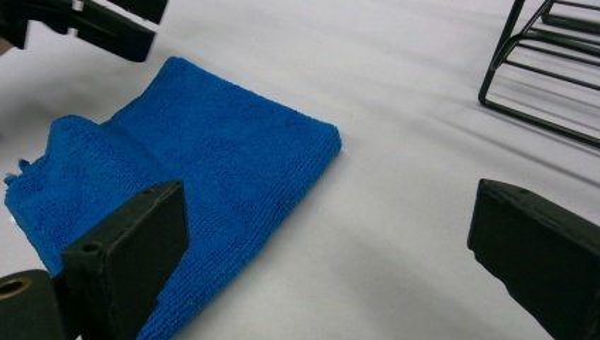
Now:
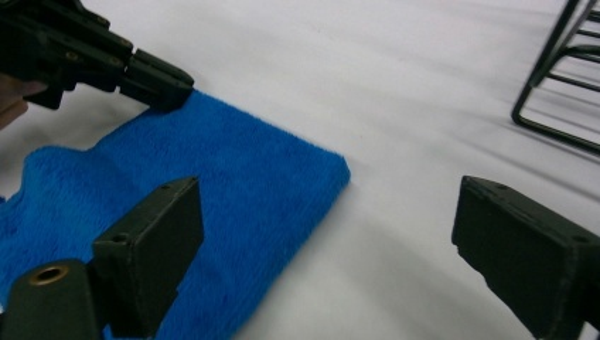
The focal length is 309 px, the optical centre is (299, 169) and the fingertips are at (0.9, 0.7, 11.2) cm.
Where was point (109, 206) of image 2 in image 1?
[131, 164]
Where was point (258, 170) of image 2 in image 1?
[262, 138]
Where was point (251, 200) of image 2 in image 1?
[256, 162]
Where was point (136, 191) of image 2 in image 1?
[152, 157]
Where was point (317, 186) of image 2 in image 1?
[314, 149]
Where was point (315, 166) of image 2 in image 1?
[312, 134]
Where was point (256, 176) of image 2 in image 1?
[261, 143]
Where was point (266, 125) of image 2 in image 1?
[269, 101]
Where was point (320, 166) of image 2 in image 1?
[317, 133]
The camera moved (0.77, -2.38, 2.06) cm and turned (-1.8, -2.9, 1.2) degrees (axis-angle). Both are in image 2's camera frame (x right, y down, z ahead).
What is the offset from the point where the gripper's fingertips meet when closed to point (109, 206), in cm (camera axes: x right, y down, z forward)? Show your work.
In image 1: (131, 164)
Lens distortion: small
With the camera's turn undone = (131, 164) rotated by (1.8, 2.9, -1.2) degrees = (150, 158)
Shift in y = 158 − 206 = -48 px
Pixels from centre = 158 − 169 = -11 px
Depth = (focal length × move down − pixels from centre × move ahead) / shift = (309 × (-2.38) − (-11) × 2.06) / (-48) = (-735.42 − (-22.66)) / (-48) = -712.76 / (-48) = 14.8 cm
Right of the camera = (x − centre x) × depth / focal length = (109 − 299) × 14.8 / 309 = -9.1 cm
Down from the camera = (y − centre y) × depth / focal length = (206 − 169) × 14.8 / 309 = 1.8 cm
Offset = (right, down, depth) − fingertips = (-9.1, 1.8, 14.8) − (0.9, 0.7, 11.2) = (-10.0, 1.1, 3.6) cm
Would closing now pinch that exact spot? no
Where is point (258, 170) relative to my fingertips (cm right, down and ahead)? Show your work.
In image 1: (262, 138)
Lens distortion: small
With the camera's turn undone = (262, 138) rotated by (1.8, 2.9, -1.2) degrees = (277, 129)
Shift in y = 129 − 170 = -41 px
Pixels from centre = 129 − 169 = -40 px
Depth = (focal length × move down − pixels from centre × move ahead) / shift = (309 × (-2.38) − (-40) × 2.06) / (-41) = (-735.42 − (-82.4)) / (-41) = -653.02 / (-41) = 15.9 cm
Right of the camera = (x − centre x) × depth / focal length = (258 − 299) × 15.9 / 309 = -2.1 cm
Down from the camera = (y − centre y) × depth / focal length = (170 − 169) × 15.9 / 309 = 0.1 cm
Offset = (right, down, depth) − fingertips = (-2.1, 0.1, 15.9) − (0.9, 0.7, 11.2) = (-3.0, -0.6, 4.7) cm
Would closing now pinch that exact spot? no
